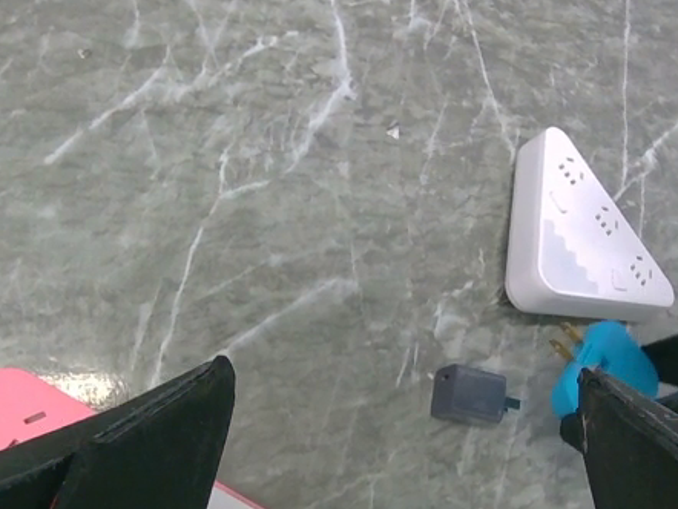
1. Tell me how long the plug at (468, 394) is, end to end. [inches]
2.0
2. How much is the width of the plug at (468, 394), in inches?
1.1
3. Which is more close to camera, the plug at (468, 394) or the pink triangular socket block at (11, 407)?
pink triangular socket block
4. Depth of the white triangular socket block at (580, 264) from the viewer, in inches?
14.7
